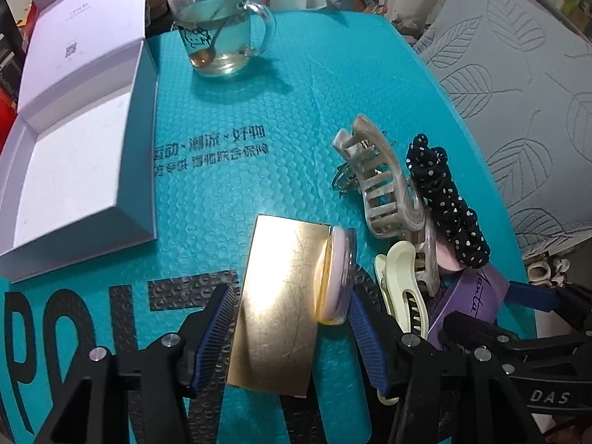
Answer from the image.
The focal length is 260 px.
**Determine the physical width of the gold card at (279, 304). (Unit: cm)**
3.6 cm.

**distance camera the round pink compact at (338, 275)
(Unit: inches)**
4.3 in.

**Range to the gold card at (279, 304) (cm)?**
11.6 cm.

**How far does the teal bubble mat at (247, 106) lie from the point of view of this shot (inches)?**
9.0 in.

